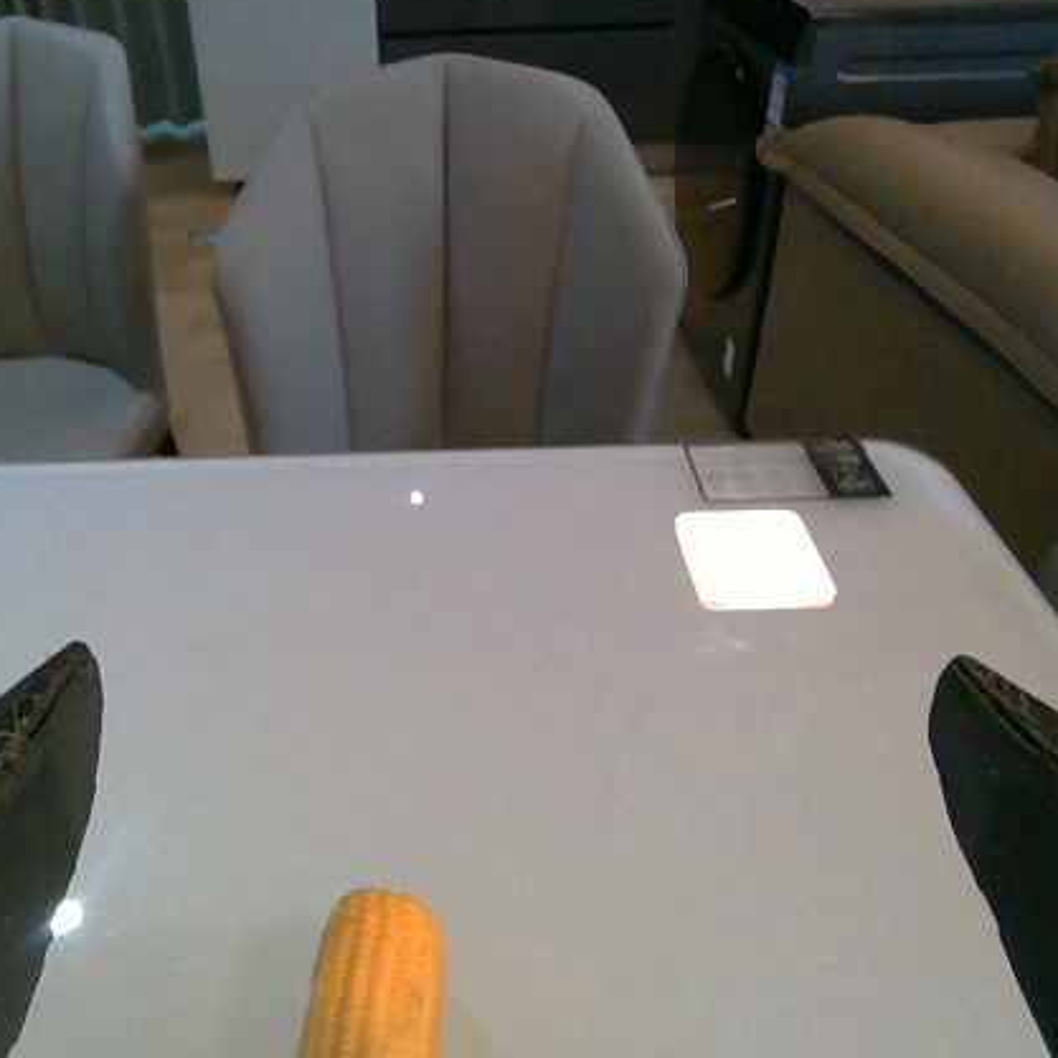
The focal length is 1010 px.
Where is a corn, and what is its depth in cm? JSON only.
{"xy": [376, 973], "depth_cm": 36.8}
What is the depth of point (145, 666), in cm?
59.9
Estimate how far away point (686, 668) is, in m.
0.596
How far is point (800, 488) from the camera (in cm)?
74.1
